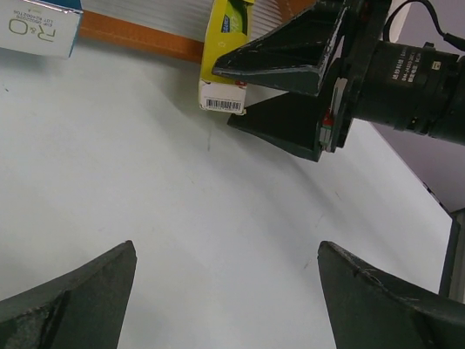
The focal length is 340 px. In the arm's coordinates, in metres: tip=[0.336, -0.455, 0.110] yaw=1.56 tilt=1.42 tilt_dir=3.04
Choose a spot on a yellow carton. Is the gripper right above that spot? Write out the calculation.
Yellow carton: at (229, 29)
Where the gripper would land: (151, 301)
Gap right in the picture ≈ 0.018 m
Gap up in the picture ≈ 0.204 m
Picture right, in the arm's axes = (cos(yaw), sin(yaw)) = (cos(1.56), sin(1.56)) = (0.011, 1.000)
Picture up, in the arm's axes = (-sin(yaw), cos(yaw)) = (-1.000, 0.011)
Move = gap right · picture right + gap up · picture up = 0.018 · (0.011, 1.000) + 0.204 · (-1.000, 0.011) = (-0.204, 0.020) m
Target = tip + move = (0.336, -0.455) + (-0.204, 0.020) = (0.132, -0.435) m
Distance to move = √((-0.204)² + 0.020²) = 0.205 m
Lined up (within 0.02 m)? 0.205 ≥ 0.02, so no
